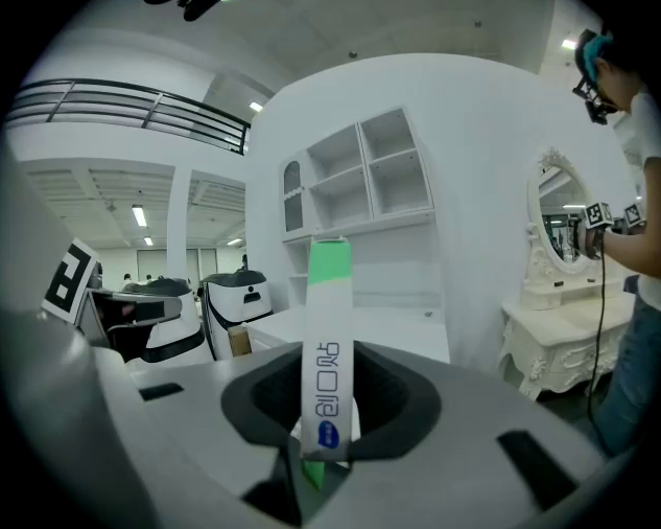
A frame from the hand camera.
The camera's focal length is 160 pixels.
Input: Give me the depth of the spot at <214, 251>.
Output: About 531.0 cm.
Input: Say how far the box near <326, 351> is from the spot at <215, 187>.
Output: About 319.7 cm.
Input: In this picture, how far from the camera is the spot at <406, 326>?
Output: About 65.8 cm.
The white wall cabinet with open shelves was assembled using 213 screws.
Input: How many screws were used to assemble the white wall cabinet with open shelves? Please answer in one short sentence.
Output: The cabinet was assembled using 213 screws.
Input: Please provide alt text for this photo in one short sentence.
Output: A gripper holds a white and green carton in a room with white furniture while a person stands at the right.
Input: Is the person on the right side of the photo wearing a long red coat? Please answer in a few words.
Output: No, they are not.
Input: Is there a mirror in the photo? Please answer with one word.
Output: Yes
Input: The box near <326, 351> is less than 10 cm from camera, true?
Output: Yes.
